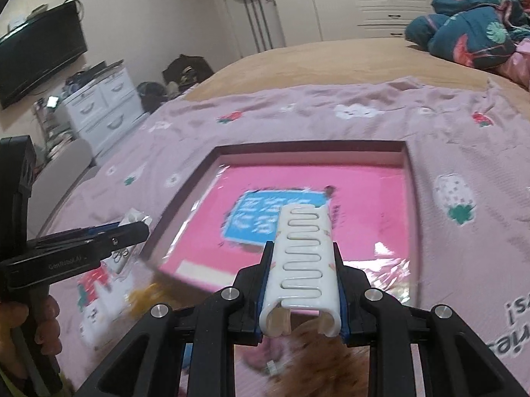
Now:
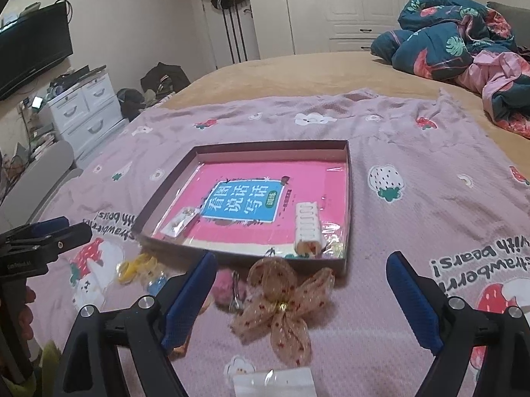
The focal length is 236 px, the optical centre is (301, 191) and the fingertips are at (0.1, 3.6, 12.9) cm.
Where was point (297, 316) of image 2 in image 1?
[351, 391]
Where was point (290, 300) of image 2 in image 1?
[344, 372]
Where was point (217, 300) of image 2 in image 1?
[247, 361]
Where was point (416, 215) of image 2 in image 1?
[492, 243]
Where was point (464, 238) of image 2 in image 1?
out of view
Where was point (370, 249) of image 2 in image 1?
[444, 292]
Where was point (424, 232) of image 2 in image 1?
[501, 266]
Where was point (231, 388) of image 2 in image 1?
out of view
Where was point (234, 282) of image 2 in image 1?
[270, 341]
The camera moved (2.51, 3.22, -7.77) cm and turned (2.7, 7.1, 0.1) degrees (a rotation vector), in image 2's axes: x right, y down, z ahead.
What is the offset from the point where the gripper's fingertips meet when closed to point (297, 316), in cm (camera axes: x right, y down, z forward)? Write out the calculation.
Same point in image 1: (351, 391)
Lens distortion: too large to triangulate
Depth by eye ≈ 19.5 cm
Right of the camera ≈ -0.4 cm
Down from the camera ≈ 11.5 cm
From the fingertips = (right, down, depth) - fingertips = (-0.4, 11.5, 19.5) - (0.1, 3.6, 12.9) = (-0.5, 7.9, 6.6) cm
Between the fingers? no
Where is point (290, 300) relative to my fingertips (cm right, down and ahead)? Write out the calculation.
Same point in image 1: (344, 372)
Lens distortion: too large to triangulate
Depth by eye ≈ 20.5 cm
Right of the camera ≈ -1.0 cm
Down from the camera ≈ 10.3 cm
From the fingertips = (right, down, depth) - fingertips = (-1.0, 10.3, 20.5) - (0.1, 3.6, 12.9) = (-1.1, 6.7, 7.6) cm
Between the fingers? no
